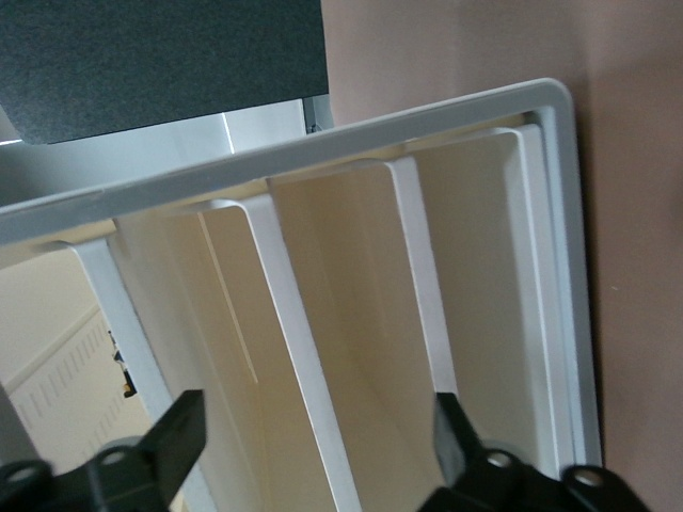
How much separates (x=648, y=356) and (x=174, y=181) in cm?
22.9

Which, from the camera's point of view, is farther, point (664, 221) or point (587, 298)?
point (587, 298)

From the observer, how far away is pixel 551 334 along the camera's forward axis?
0.229 m

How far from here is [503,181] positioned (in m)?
0.227

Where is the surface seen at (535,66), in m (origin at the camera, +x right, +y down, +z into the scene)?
(0.102, -0.104, 0.221)

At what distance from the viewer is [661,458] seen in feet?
0.681

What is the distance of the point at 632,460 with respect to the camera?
22.6 cm

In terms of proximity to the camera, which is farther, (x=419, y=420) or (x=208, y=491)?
(x=419, y=420)

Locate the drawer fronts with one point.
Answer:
(353, 320)

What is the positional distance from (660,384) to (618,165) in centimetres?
10.6

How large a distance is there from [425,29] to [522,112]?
0.167 metres

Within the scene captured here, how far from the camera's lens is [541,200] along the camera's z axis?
0.209m

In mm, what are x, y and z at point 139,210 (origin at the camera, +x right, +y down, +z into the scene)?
(-78, -19, 156)

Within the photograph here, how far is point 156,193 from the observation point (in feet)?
0.508

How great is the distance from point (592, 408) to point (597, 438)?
2.2cm

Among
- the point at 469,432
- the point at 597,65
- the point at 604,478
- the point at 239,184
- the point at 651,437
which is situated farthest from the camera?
the point at 651,437

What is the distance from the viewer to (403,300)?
229 mm

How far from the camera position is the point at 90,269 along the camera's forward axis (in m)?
0.161
